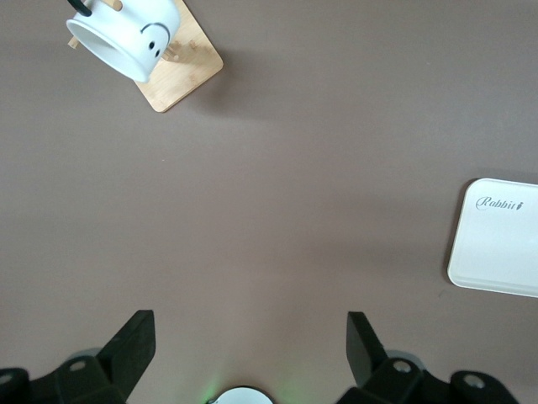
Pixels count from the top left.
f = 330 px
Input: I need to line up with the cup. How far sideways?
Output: 13.8 centimetres to the left
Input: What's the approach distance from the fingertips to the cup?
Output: 19.3 centimetres
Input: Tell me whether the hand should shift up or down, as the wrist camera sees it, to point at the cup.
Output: up
